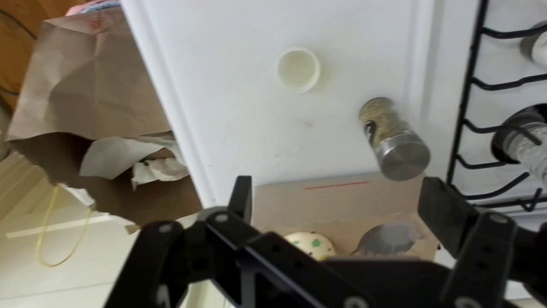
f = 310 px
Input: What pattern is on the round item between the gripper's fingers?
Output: Green spots on white
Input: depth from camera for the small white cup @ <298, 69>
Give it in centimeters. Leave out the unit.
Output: 32.4
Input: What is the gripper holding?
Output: The gripper doesn't appear to be holding anything.
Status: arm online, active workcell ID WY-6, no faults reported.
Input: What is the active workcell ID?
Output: WY-6
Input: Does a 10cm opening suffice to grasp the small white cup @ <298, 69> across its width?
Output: yes
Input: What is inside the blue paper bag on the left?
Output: The paper bag is brown, not blue, and there is crumpled white paper in it.
